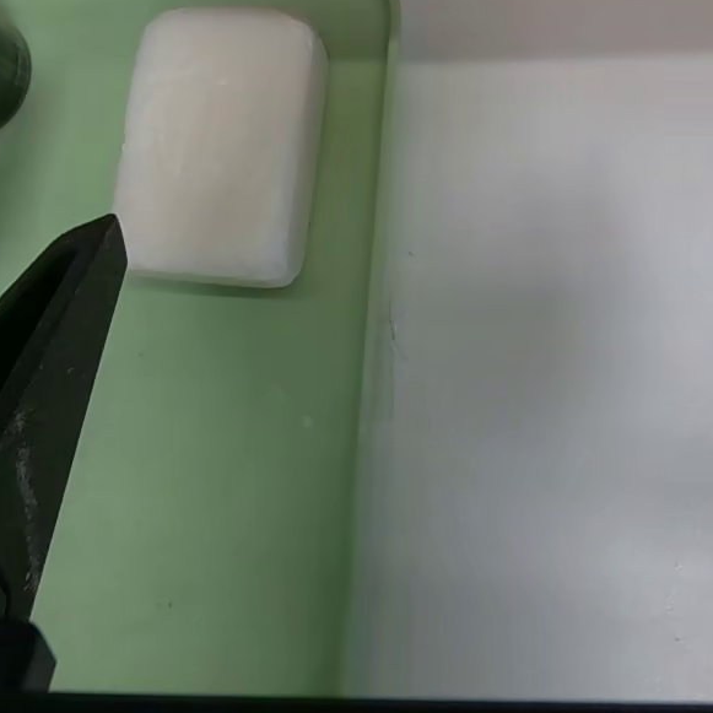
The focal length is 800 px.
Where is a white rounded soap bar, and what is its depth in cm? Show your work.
Position in the image: (220, 142)
Edge pixels: (202, 283), (237, 7)
Apparent size = √((237 - 202)² + (283 - 7)²) = 278 px
True size ≈ 8.6 cm
Distance = focal length · true size / apparent size = 800 · 8.6 / 278 = 24.7 cm
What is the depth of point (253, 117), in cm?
23.9
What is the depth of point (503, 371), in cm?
24.0
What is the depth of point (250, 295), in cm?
26.2
